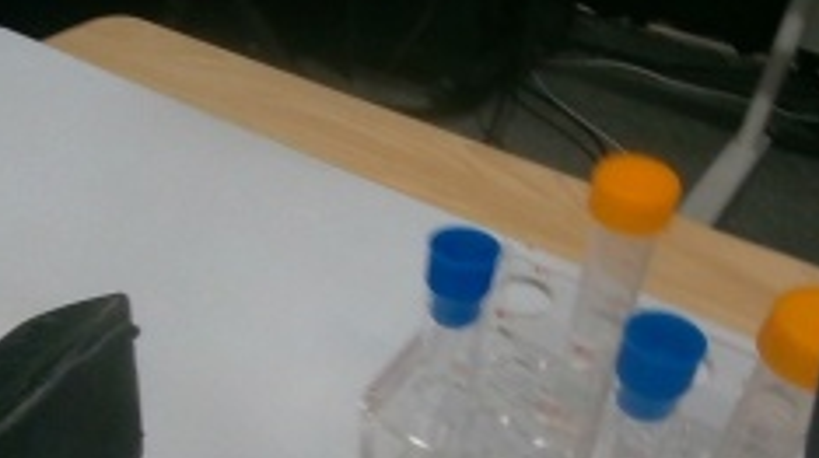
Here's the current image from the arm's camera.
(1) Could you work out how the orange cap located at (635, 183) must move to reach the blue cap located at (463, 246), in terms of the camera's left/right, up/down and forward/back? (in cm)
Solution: Left 4.3 centimetres, down 1.6 centimetres and back 1.4 centimetres
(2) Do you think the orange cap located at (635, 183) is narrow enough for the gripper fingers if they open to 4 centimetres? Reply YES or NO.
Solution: YES
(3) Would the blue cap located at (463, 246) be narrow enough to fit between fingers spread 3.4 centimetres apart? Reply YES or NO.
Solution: YES
